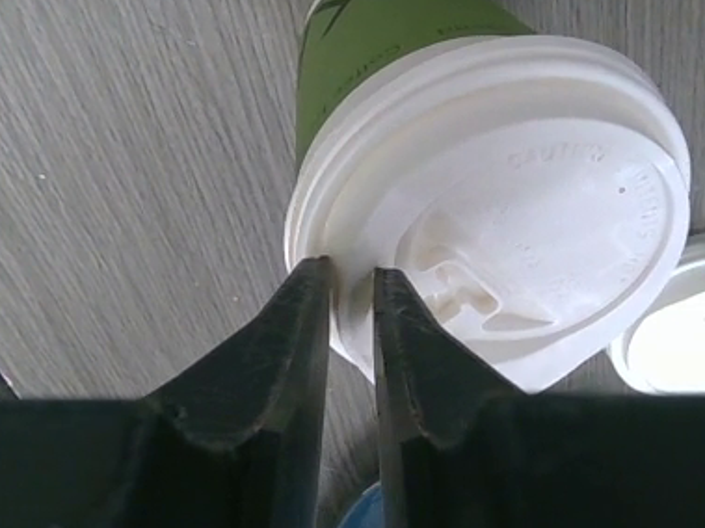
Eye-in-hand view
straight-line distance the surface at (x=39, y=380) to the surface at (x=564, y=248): 0.26 m.
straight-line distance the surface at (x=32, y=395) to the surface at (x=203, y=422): 0.33 m.
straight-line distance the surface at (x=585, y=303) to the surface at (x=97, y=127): 0.18 m.
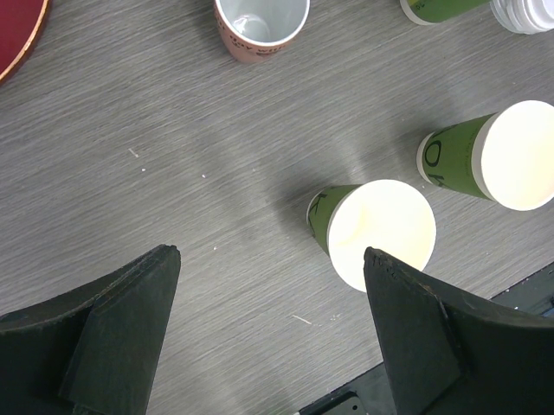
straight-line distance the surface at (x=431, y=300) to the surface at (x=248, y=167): 0.27 m.
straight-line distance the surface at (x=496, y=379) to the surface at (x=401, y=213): 0.20 m.
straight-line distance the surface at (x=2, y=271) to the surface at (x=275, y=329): 0.27 m.
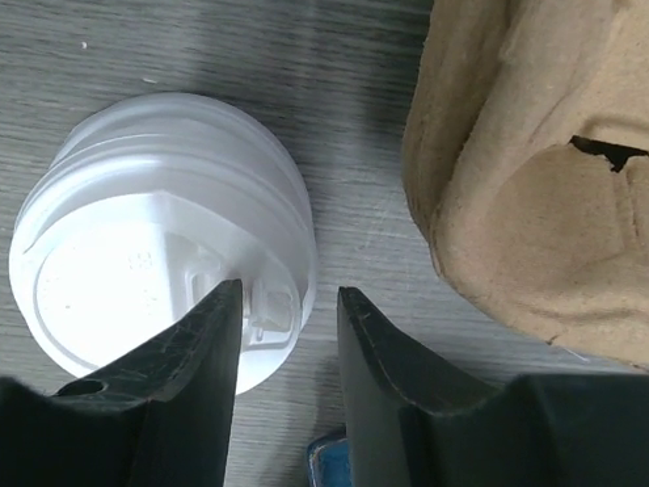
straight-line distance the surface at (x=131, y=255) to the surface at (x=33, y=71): 0.07 m.
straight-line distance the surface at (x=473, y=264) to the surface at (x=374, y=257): 0.09 m.
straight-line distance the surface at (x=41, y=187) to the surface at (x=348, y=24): 0.10 m.
